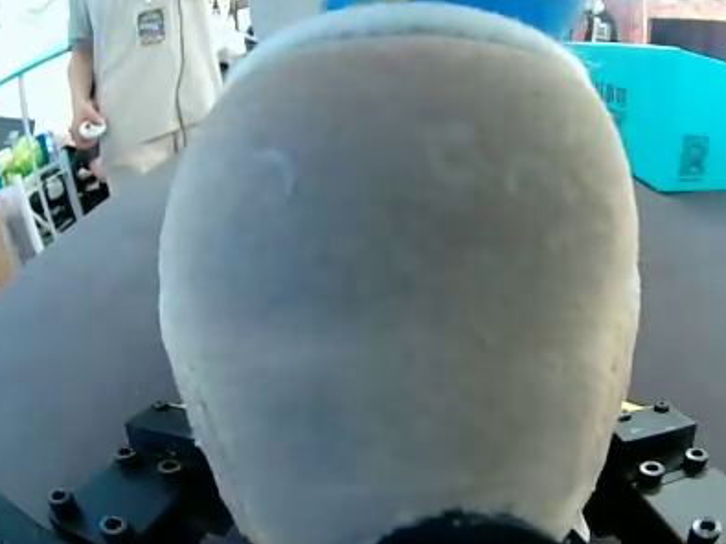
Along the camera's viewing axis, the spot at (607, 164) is 42 millimetres out.
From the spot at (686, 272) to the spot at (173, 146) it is 1021 millimetres.
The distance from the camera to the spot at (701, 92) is 222 millimetres.
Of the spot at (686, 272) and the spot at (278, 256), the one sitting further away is the spot at (686, 272).
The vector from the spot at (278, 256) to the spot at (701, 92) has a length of 395 millimetres.
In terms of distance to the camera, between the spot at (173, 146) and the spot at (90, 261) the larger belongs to the spot at (173, 146).
